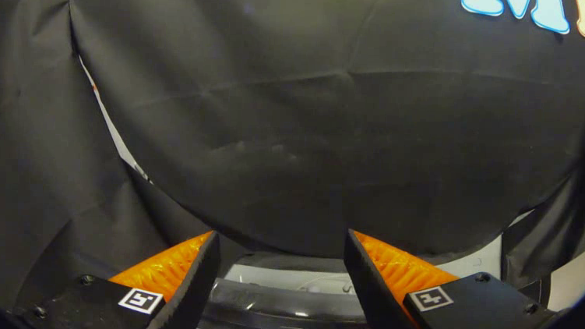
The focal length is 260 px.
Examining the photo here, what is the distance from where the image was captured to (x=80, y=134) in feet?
1.464

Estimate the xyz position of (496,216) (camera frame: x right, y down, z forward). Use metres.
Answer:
(0.736, 0.243, 0.688)

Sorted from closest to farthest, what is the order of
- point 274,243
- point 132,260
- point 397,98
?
point 397,98, point 132,260, point 274,243

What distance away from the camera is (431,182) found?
655 millimetres

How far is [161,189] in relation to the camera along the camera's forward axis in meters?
0.726

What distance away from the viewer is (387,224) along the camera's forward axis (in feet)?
2.510

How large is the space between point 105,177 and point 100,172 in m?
0.022

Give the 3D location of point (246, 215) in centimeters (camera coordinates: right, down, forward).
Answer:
(-14.2, 18.6, 77.9)

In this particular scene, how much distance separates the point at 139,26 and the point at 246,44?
25.0 cm

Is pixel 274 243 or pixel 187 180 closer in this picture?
pixel 187 180

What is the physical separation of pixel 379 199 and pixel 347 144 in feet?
0.743

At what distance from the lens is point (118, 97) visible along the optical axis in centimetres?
48.4

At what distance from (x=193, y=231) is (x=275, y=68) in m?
0.660

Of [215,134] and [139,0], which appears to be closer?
[139,0]

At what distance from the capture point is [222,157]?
0.660 metres

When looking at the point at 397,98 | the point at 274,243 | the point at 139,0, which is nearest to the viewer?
the point at 139,0

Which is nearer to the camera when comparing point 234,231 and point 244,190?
point 244,190

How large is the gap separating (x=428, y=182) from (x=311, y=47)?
52.2 cm

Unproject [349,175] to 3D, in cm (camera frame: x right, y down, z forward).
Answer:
(15.2, 3.4, 67.5)

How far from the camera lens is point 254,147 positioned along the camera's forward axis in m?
0.649

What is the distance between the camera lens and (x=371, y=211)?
73.7 centimetres

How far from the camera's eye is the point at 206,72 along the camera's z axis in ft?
1.669

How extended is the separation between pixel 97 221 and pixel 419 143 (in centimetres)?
89.5
